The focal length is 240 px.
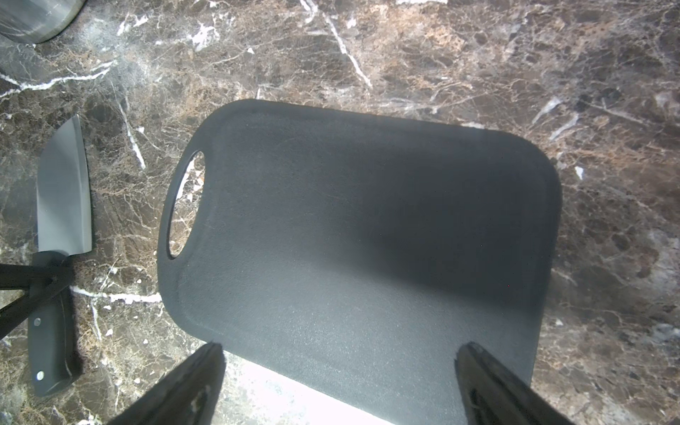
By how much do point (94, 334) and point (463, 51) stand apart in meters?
0.411

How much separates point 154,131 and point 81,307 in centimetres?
18.4

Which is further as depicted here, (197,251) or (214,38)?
(214,38)

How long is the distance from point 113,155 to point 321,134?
239 mm

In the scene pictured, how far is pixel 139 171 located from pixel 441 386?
1.080 ft

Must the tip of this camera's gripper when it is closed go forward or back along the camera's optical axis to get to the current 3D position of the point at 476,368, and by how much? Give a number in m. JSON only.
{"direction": "back", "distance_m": 0.018}

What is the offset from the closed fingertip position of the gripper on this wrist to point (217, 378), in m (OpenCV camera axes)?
(-0.047, 0.008, -0.002)

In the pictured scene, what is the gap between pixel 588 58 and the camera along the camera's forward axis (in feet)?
0.550

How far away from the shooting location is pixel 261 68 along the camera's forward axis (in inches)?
9.03

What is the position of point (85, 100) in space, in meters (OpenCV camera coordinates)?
(-0.300, -0.128, 0.284)

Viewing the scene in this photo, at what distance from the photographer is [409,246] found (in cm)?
17.8

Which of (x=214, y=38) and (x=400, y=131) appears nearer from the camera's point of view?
(x=400, y=131)

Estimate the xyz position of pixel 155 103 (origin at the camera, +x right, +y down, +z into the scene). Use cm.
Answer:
(-19.5, -11.3, 25.7)

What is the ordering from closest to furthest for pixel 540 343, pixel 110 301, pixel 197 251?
pixel 540 343, pixel 197 251, pixel 110 301

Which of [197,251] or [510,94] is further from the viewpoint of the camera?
[197,251]

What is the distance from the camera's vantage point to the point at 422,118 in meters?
0.188

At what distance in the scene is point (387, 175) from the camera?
0.186 m

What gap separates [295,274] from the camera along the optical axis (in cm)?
19.4

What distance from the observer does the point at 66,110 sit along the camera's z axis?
29.0 centimetres

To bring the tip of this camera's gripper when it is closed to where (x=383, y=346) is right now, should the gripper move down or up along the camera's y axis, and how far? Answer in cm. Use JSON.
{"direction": "down", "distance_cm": 3.9}

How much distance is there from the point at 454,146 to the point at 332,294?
0.463 feet

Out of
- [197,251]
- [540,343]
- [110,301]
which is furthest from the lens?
[110,301]

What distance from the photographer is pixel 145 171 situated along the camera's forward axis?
247 mm

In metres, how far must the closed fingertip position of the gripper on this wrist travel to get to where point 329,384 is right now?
0.110

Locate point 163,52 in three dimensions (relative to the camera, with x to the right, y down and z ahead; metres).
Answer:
(-0.192, -0.169, 0.265)

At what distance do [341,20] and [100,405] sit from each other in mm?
403

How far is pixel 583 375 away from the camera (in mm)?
153
